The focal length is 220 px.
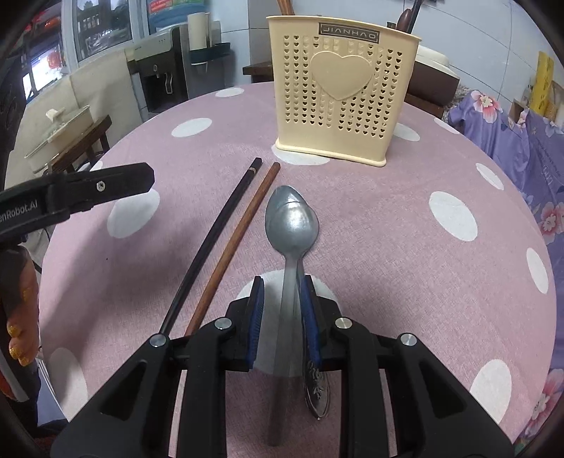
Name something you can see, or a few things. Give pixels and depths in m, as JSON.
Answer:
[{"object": "holder", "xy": [338, 95], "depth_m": 0.175}]

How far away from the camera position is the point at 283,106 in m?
0.201

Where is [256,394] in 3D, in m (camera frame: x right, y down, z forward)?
(-0.014, 0.093, 0.094)

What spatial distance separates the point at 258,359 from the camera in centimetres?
10.8

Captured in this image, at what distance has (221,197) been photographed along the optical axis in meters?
0.193

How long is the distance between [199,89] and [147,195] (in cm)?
84.1

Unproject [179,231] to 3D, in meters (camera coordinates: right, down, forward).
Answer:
(-0.086, 0.004, 0.167)

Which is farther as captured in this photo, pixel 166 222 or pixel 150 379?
pixel 166 222

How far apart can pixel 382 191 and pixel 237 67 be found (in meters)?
0.970

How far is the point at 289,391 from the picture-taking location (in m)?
0.095

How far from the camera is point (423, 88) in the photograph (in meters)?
0.468

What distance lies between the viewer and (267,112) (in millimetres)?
323

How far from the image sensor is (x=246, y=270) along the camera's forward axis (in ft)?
0.480

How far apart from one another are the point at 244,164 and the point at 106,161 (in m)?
0.264

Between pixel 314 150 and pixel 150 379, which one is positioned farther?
pixel 314 150

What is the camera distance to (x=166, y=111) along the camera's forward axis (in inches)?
14.80

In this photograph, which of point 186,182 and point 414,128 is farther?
point 414,128

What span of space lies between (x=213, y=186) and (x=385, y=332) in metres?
0.193
